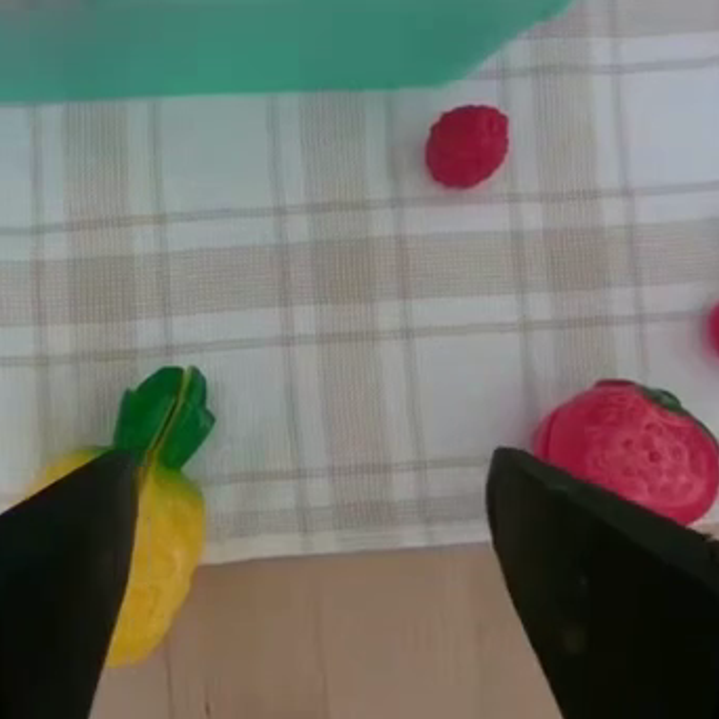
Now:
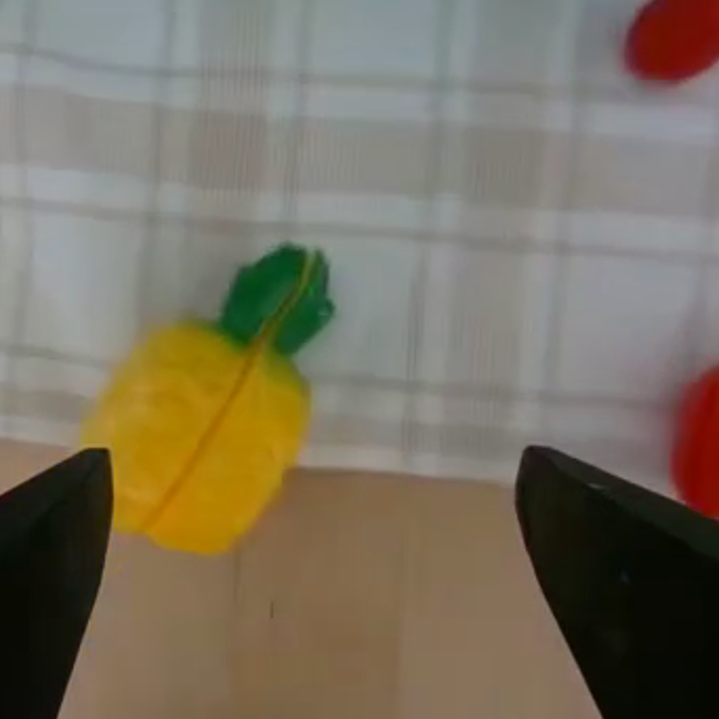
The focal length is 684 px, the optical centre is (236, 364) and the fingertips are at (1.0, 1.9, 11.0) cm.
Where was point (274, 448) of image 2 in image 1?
[175, 555]
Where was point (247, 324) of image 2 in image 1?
[137, 443]
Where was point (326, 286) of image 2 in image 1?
[205, 398]
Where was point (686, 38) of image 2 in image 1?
[471, 151]
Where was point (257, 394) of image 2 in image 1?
[153, 507]
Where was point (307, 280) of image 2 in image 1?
[187, 394]
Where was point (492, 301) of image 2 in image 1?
[356, 388]
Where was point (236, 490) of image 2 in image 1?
[147, 600]
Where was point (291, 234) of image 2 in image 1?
[168, 356]
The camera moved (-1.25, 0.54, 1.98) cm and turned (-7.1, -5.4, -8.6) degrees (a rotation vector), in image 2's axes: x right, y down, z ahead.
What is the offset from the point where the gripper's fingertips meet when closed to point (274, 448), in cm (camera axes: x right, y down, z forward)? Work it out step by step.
Same point in image 1: (175, 555)
Lens distortion: small
Corrected for the turn = (175, 555) rotated by (7.1, 5.4, 8.6) degrees = (219, 460)
Shift in x = 219 − 274 = -55 px
Pixels from centre = 219 − 236 = -17 px
Depth = (focal length × move right − pixels from centre × move ahead) / shift = (684 × (-1.25) − (-17) × 1.98) / (-55) = (-855 − (-33.66)) / (-55) = -821.34 / (-55) = 14.9 cm
Right of the camera = (x − centre x) × depth / focal length = (274 − 236) × 14.9 / 684 = 0.8 cm
Down from the camera = (y − centre y) × depth / focal length = (448 − 364) × 14.9 / 684 = 1.8 cm
Offset = (right, down, depth) − fingertips = (0.8, 1.8, 14.9) − (1.0, 1.9, 11.0) = (-0.2, -0.1, 3.9) cm
Between the fingers? no
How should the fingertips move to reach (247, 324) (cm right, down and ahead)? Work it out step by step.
Same point in image 1: (137, 443)
Lens distortion: small
Corrected for the turn = (137, 443) rotated by (7.1, 5.4, 8.6) degrees = (198, 347)
Shift in x = 198 − 247 = -49 px
Pixels from centre = 198 − 236 = -38 px
Depth = (focal length × move right − pixels from centre × move ahead) / shift = (684 × (-1.25) − (-38) × 1.98) / (-49) = (-855 − (-75.24)) / (-49) = -779.76 / (-49) = 15.9 cm
Right of the camera = (x − centre x) × depth / focal length = (247 − 236) × 15.9 / 684 = 0.3 cm
Down from the camera = (y − centre y) × depth / focal length = (324 − 364) × 15.9 / 684 = -0.9 cm
Offset = (right, down, depth) − fingertips = (0.3, -0.9, 15.9) − (1.0, 1.9, 11.0) = (-0.7, -2.8, 4.9) cm
Between the fingers? no
